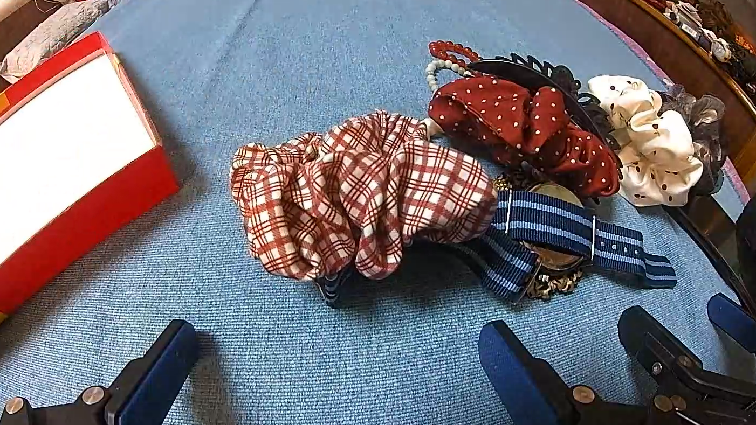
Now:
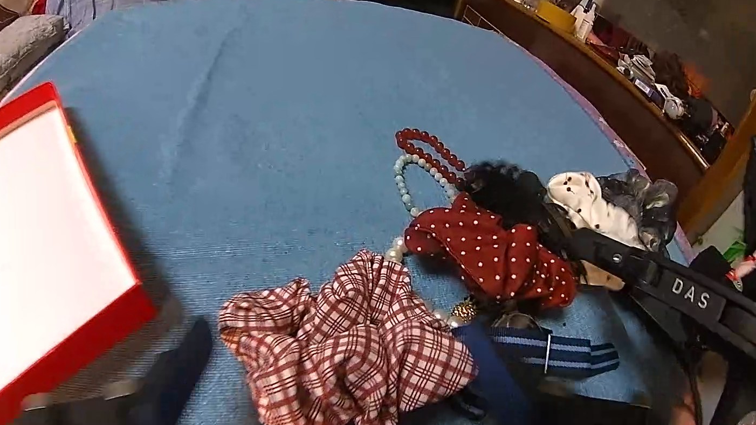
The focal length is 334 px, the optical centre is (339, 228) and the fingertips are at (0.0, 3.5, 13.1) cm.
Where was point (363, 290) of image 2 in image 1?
[372, 129]
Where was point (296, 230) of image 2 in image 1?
[323, 116]
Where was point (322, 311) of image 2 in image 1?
[327, 145]
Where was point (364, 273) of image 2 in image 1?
[377, 120]
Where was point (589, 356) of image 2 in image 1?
[643, 257]
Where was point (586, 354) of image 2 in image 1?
[640, 251]
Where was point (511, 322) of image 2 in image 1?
[545, 191]
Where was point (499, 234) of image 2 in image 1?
[519, 92]
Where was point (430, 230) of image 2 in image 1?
[450, 95]
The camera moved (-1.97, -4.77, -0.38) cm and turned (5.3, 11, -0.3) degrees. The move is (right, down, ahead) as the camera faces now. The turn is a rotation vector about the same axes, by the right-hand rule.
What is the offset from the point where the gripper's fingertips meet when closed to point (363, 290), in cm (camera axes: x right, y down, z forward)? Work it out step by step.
In image 1: (372, 129)
Lens distortion: small
Corrected for the turn = (372, 129) rotated by (-5.3, -11, 0.3) degrees = (308, 162)
Disparity in y = 162 - 290 = -128 px
Pixels from centre = 162 - 228 = -66 px
Depth = (focal length * move down - pixels from centre * move ahead) / disparity = (334 * (-4.77) - (-66) * (-0.38)) / (-128) = (-1593.18 - 25.08) / (-128) = -1618.26 / (-128) = 12.6 cm
Right of the camera = (x - centre x) * depth / focal length = (363 - 339) * 12.6 / 334 = 0.9 cm
Down from the camera = (y - centre y) * depth / focal length = (290 - 228) * 12.6 / 334 = 2.3 cm
From the fingertips = (right, down, depth) - fingertips = (0.9, 2.3, 12.6) - (0.0, 3.5, 13.1) = (0.9, -1.2, -0.5) cm
Would the fingertips close on that exact spot? maybe
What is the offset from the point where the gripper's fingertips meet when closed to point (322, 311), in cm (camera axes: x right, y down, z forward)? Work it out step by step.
In image 1: (327, 145)
Lens distortion: small
Corrected for the turn = (327, 145) rotated by (-5.3, -11, 0.3) degrees = (263, 175)
Disparity in y = 175 - 311 = -136 px
Pixels from centre = 175 - 228 = -53 px
Depth = (focal length * move down - pixels from centre * move ahead) / disparity = (334 * (-4.77) - (-53) * (-0.38)) / (-136) = (-1593.18 - 20.14) / (-136) = -1613.32 / (-136) = 11.9 cm
Right of the camera = (x - centre x) * depth / focal length = (322 - 339) * 11.9 / 334 = -0.6 cm
Down from the camera = (y - centre y) * depth / focal length = (311 - 228) * 11.9 / 334 = 3.0 cm
From the fingertips = (right, down, depth) - fingertips = (-0.6, 3.0, 11.9) - (0.0, 3.5, 13.1) = (-0.6, -0.5, -1.2) cm
Would the fingertips close on that exact spot? yes
